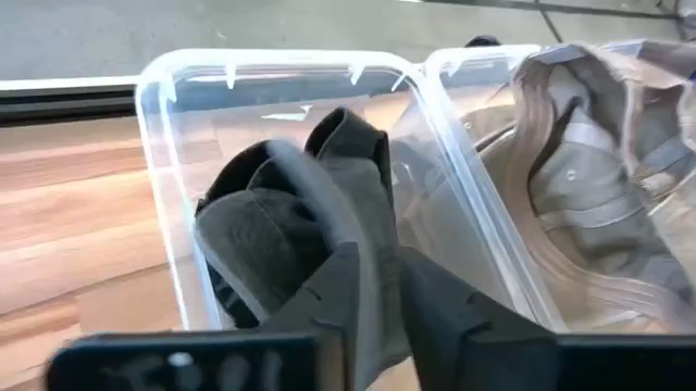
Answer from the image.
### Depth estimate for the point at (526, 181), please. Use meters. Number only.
0.309

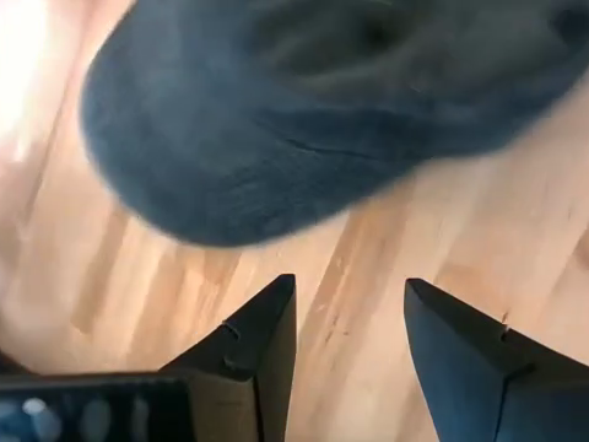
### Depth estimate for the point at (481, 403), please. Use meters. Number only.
0.065

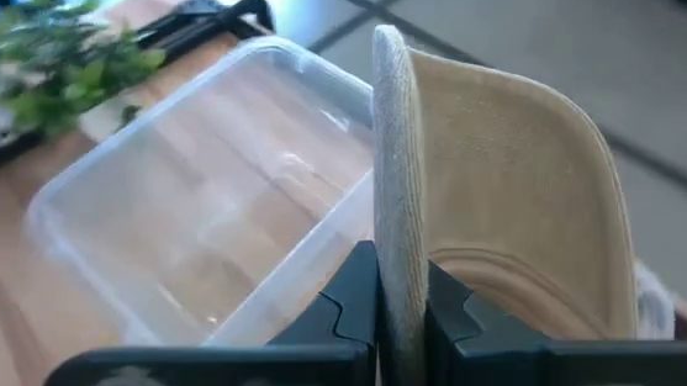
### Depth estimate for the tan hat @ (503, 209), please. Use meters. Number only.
0.163

